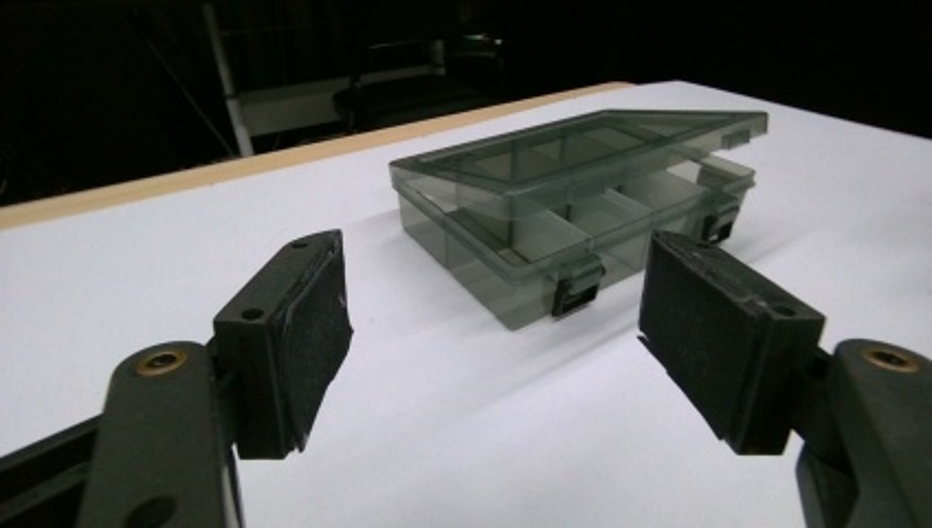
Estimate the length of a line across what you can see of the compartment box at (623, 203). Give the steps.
Physical size ≈ 21.1 cm
Edges: (429, 250), (752, 172)
Apparent size = sqrt((752 - 429)^2 + (250 - 172)^2) = 332 px
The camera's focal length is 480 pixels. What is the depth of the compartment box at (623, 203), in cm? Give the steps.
Depth = focal length * physical size / apparent size = 480 * 21.1 / 332 = 30.5 cm
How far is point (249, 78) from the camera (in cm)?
155.8
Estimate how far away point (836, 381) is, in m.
0.064
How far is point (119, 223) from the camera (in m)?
0.345
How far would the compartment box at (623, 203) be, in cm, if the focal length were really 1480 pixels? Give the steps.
Depth = focal length * physical size / apparent size = 1480 * 21.1 / 332 = 94.1 cm
